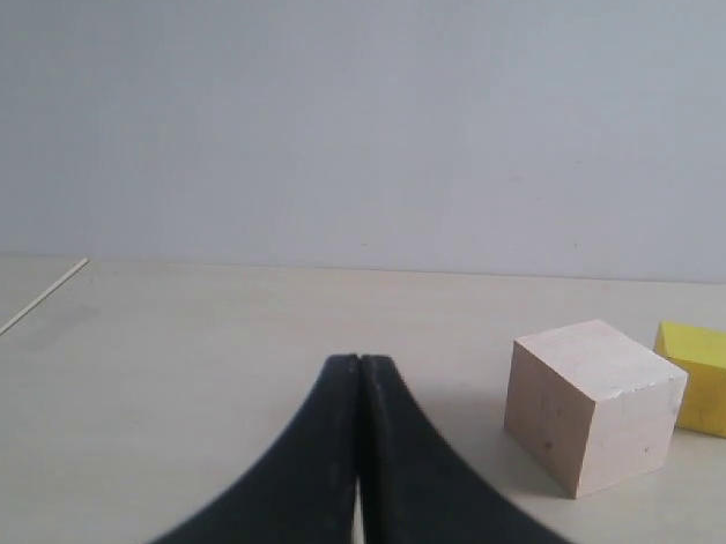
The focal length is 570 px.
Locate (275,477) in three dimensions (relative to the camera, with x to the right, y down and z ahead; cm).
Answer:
(-1.1, 2.6, 7.4)

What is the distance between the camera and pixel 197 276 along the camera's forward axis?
684 mm

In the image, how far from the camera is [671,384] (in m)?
0.382

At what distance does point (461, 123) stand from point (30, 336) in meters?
0.496

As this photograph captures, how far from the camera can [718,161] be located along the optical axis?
0.642m

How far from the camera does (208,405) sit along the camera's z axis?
0.466 m

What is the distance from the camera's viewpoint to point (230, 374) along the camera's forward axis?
50.4 cm

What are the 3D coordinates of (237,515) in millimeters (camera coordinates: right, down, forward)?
(-14, 27, 64)

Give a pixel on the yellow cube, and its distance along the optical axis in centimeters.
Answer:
(699, 374), 43.8 centimeters

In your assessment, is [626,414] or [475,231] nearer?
[626,414]

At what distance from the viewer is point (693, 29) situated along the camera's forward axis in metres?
0.587

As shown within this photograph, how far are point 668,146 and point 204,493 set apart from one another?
587 mm

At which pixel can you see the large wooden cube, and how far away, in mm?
(591, 404), 360 mm

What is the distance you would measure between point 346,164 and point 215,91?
167mm

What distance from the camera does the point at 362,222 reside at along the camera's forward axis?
688 mm

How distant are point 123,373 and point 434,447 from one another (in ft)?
1.575

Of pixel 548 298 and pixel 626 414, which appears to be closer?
pixel 626 414

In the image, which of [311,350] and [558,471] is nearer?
[558,471]

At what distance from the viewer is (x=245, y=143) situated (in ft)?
2.147
